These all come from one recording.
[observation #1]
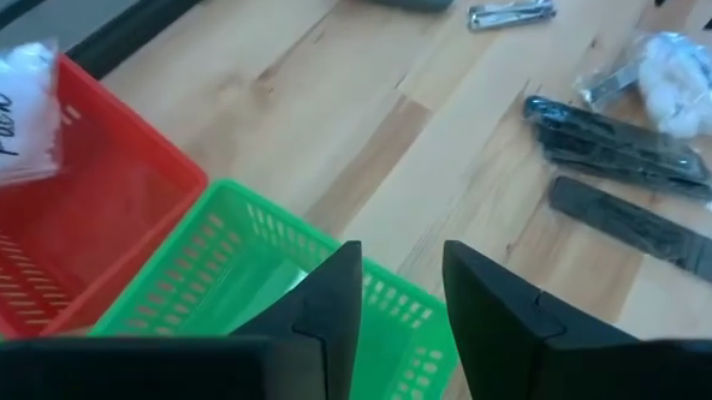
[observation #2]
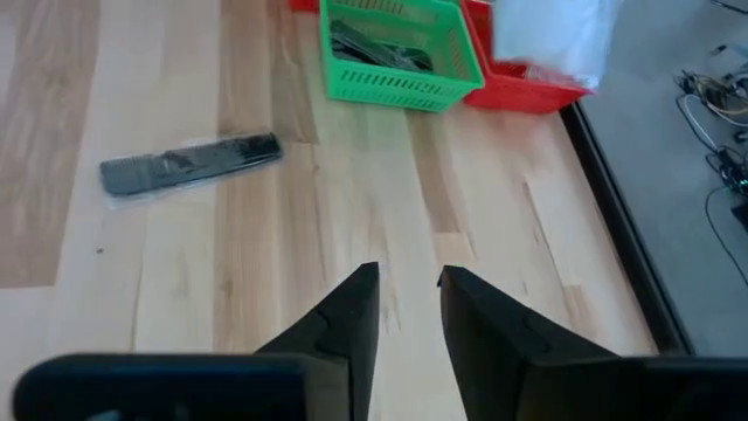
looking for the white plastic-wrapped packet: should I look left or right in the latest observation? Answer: right
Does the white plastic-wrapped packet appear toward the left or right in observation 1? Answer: left
